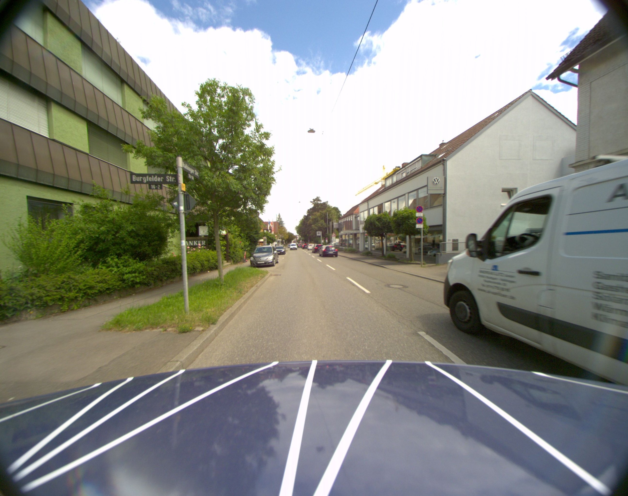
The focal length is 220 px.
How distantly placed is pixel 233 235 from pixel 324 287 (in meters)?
14.3

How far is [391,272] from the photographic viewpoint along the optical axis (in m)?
12.3

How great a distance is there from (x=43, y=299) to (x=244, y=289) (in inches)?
176

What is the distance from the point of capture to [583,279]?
2.02m

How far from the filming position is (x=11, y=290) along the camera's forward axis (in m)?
4.31

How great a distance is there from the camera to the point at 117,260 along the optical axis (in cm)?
710

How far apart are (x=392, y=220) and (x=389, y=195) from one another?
32.4 feet

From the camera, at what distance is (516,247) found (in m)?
2.61

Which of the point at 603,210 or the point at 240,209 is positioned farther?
the point at 240,209

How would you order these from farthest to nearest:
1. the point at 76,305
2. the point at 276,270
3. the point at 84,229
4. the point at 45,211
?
the point at 276,270, the point at 45,211, the point at 84,229, the point at 76,305

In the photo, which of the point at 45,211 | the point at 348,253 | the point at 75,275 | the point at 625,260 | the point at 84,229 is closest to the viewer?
the point at 625,260

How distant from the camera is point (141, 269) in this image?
682 centimetres

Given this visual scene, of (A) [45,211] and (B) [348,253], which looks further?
(B) [348,253]

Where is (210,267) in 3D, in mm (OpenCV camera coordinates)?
(-6254, 1029, 13224)

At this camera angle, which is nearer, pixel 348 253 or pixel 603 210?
pixel 603 210

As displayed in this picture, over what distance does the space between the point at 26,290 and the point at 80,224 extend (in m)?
2.54

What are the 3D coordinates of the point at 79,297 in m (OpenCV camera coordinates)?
(-5.59, 1.11, 5.23)

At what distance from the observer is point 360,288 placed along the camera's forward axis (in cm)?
792

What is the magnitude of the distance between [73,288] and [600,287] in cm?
875

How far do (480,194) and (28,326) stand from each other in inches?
838

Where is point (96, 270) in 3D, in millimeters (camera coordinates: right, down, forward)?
(-6602, 608, 6649)

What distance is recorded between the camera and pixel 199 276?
12.0 m

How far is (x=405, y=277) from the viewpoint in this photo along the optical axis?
1073cm
